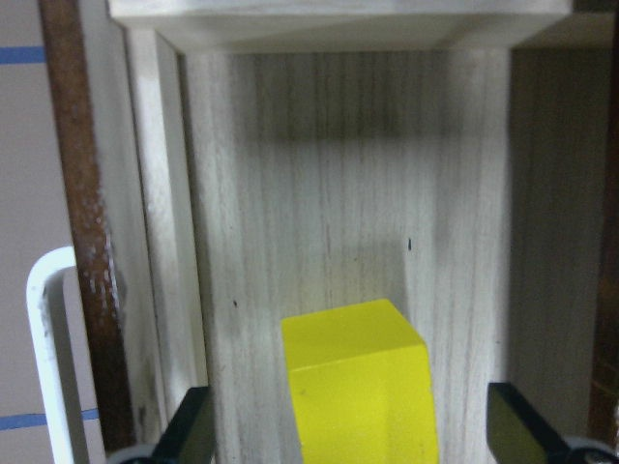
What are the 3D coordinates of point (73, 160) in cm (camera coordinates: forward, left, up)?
(11.0, 5.9, 1.8)

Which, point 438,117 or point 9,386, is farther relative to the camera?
point 9,386

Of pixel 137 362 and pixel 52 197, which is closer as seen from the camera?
pixel 137 362

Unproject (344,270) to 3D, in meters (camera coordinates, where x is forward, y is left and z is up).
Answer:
(0.198, -0.014, -0.016)

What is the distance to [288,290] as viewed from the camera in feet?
0.64

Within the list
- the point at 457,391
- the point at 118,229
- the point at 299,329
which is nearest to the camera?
the point at 118,229

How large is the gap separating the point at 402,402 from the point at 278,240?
0.08 metres

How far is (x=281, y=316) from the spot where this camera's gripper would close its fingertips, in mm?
50

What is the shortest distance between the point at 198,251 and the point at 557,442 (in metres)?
0.14

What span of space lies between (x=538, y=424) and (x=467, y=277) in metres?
0.10

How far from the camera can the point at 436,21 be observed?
140 millimetres

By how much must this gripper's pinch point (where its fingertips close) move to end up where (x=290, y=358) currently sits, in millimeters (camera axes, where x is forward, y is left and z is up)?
(0, 20, 13)

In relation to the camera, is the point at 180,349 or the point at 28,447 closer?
the point at 180,349

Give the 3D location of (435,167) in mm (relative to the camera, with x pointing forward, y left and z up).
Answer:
(195, -54, 29)

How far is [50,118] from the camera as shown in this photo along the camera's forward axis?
0.920ft

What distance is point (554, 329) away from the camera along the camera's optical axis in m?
0.22

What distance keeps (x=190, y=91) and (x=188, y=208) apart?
46mm

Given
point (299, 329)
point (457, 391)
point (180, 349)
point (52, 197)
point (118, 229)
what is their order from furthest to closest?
point (52, 197), point (457, 391), point (299, 329), point (180, 349), point (118, 229)

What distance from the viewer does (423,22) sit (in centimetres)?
14.1

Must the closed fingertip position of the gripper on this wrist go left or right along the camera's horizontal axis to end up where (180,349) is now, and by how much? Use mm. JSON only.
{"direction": "left", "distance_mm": 58}

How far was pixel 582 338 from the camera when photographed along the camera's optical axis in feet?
0.72

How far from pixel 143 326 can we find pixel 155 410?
2.9cm

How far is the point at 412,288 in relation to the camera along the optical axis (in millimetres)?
203

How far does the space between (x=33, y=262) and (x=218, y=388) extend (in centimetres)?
17.7

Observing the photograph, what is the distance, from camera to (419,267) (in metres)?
0.20

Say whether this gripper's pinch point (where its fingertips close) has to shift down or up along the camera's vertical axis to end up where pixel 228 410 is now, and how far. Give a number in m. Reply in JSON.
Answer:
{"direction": "down", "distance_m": 0.022}

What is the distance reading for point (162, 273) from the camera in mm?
148
